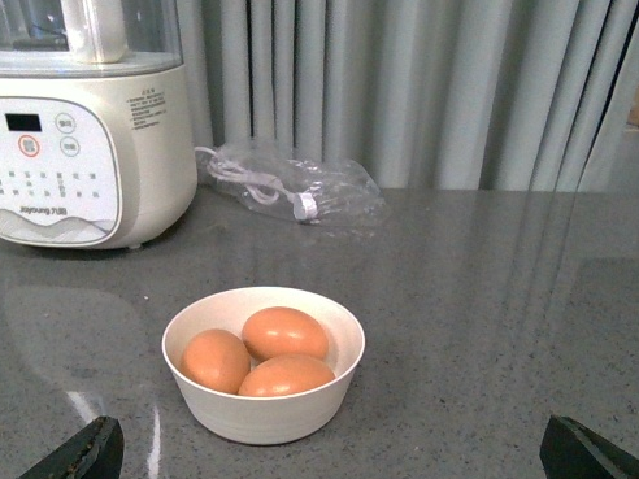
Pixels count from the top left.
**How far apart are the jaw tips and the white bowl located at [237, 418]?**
6.9in.

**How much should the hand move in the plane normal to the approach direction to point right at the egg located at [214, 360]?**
Left by 1.8in, down by 3.9in.

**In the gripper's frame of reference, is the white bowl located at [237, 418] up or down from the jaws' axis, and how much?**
Down by 4.4in.

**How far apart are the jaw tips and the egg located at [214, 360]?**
7.7in.

